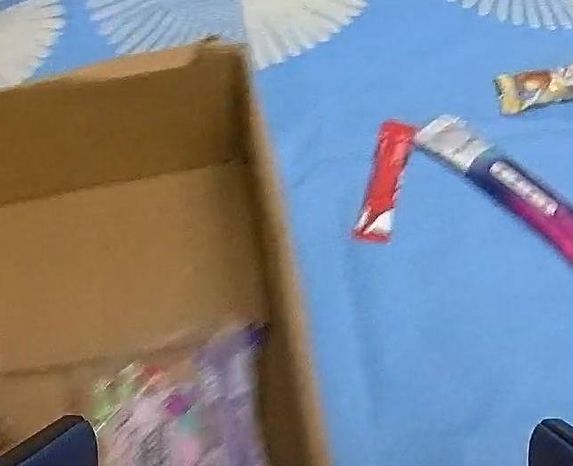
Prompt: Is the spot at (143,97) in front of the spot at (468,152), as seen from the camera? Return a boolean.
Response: True

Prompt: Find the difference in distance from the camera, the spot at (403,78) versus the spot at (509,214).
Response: 7.7 cm.

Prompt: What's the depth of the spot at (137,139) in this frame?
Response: 41.9 cm.

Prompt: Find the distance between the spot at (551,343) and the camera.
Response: 38.2 cm.

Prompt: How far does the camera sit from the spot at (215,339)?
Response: 36.9 cm.

